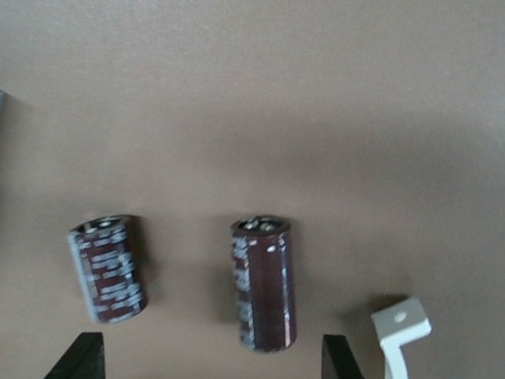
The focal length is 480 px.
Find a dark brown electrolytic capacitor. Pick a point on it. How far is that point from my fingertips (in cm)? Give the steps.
Where the fingertips would meet: at (211, 368), depth ≈ 16.4 cm
Dark brown electrolytic capacitor: at (260, 238), depth ≈ 21.9 cm
Forward = object depth − fingertip depth = 21.9 − 16.4 = 5.5 cm
Right of the fingertips ≈ 1.9 cm
Down from the fingertips ≈ -4.0 cm
Total distance = √(forward² + right² + down²) = √(5.5² + 1.9² + (-4.0)²) = 7.1 cm
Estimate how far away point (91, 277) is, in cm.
22.3
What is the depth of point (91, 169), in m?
0.240
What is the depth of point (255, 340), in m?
0.232
